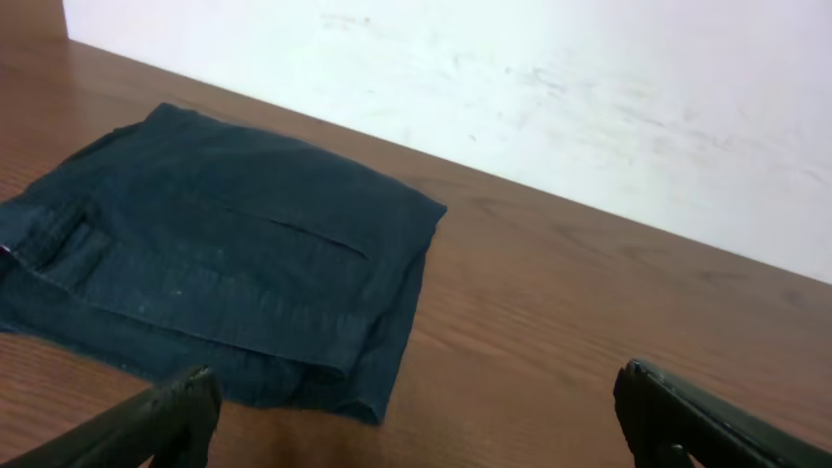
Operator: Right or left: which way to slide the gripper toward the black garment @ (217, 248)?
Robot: left
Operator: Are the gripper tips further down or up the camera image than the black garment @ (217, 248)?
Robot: down
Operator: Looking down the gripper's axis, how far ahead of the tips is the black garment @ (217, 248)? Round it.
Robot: about 17 cm
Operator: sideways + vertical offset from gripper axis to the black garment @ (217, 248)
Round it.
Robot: left: 13 cm, down: 6 cm
